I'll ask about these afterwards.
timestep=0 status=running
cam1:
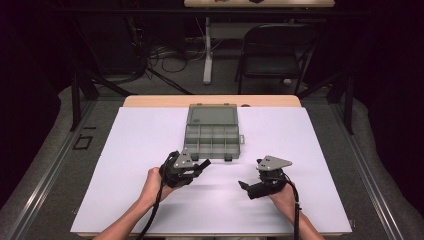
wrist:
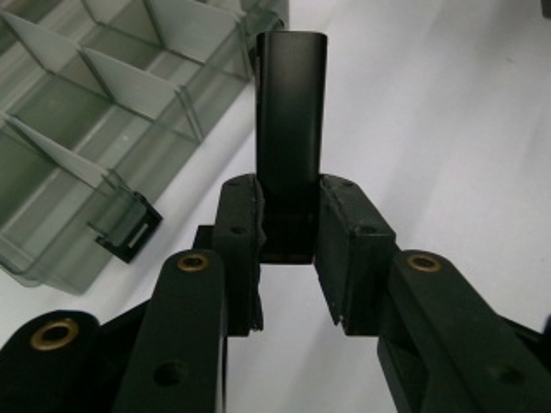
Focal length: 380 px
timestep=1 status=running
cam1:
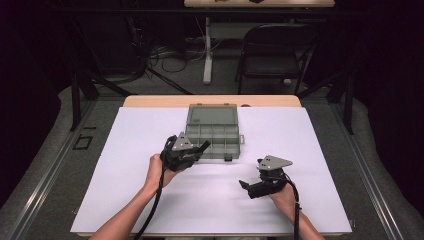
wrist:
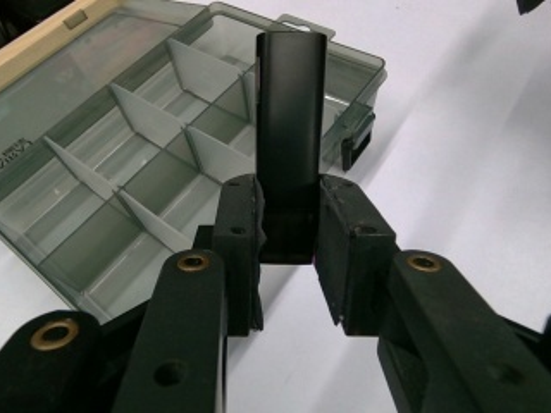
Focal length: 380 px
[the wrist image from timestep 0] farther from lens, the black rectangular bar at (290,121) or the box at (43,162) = box
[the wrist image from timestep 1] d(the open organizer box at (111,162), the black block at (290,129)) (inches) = 7
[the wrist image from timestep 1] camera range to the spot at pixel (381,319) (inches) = 3
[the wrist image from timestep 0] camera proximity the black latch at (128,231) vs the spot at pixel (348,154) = black latch at (128,231)
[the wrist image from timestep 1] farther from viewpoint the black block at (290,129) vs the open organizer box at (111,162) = open organizer box
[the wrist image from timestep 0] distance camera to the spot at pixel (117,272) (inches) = 7
